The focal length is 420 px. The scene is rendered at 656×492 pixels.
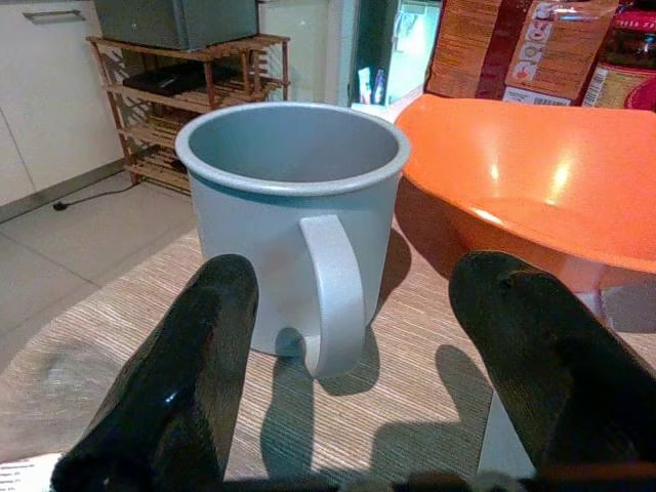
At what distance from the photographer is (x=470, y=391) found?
0.521 ft

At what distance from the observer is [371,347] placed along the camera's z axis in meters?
0.174

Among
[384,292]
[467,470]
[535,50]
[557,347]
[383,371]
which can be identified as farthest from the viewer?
[535,50]

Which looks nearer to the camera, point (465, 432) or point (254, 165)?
point (465, 432)

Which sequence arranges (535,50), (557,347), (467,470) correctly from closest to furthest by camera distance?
(557,347) → (467,470) → (535,50)

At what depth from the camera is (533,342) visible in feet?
0.236

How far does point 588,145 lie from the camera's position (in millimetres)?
264

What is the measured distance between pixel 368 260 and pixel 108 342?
0.382 ft

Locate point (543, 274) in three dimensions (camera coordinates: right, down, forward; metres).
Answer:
(0.042, 0.006, 0.081)

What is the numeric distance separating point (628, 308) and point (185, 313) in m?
0.215

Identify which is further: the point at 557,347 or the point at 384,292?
the point at 384,292

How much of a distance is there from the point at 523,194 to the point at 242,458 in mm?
221

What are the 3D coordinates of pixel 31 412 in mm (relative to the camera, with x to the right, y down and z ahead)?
(-151, 86, 211)

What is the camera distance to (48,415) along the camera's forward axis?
0.701ft

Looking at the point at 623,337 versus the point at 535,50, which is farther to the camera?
the point at 535,50

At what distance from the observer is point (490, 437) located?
0.144 metres

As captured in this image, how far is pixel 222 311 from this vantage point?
75 mm

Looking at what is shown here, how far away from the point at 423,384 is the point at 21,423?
205mm

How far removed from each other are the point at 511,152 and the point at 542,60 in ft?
0.663

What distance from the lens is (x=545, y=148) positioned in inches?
10.65

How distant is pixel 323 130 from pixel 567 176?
0.561ft

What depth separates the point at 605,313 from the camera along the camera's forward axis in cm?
19.8

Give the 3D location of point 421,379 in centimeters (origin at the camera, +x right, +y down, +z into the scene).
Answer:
(3.7, 5.3, 16.2)
